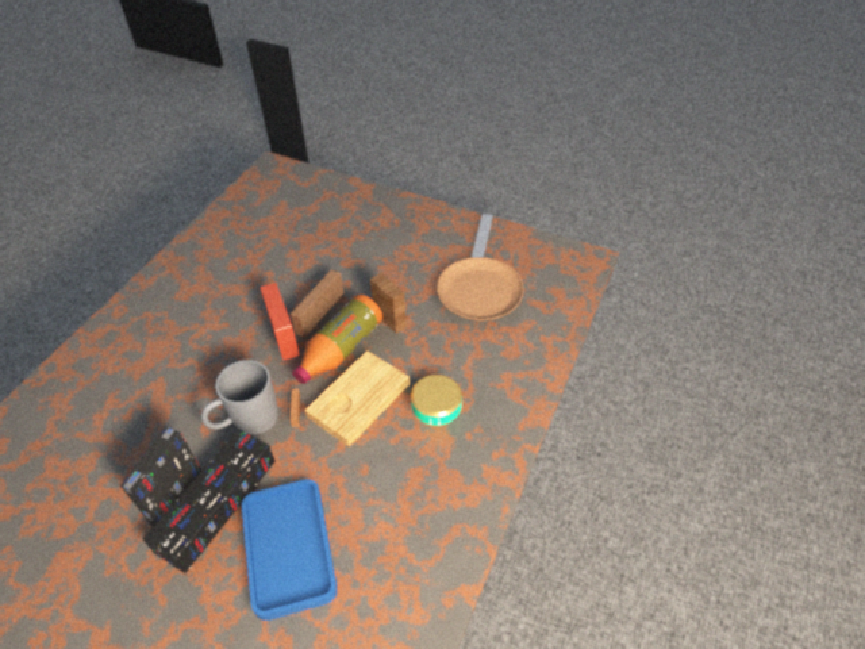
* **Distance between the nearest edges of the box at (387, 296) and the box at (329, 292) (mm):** 81 mm
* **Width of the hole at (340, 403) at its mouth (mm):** 39 mm
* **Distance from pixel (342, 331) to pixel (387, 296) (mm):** 101 mm
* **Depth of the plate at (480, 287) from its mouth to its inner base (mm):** 15 mm
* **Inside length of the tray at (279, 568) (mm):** 173 mm
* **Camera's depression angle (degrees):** 49°
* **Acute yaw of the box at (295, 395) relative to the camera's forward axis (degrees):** 5°
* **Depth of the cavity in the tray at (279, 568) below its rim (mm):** 14 mm
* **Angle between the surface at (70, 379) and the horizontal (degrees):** 0°
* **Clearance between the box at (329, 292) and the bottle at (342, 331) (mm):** 40 mm
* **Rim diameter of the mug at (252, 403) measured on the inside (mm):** 77 mm
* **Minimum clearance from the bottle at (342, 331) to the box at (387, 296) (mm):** 9 mm
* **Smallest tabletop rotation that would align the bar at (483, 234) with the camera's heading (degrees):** 13°
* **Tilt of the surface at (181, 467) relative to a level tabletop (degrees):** 90°
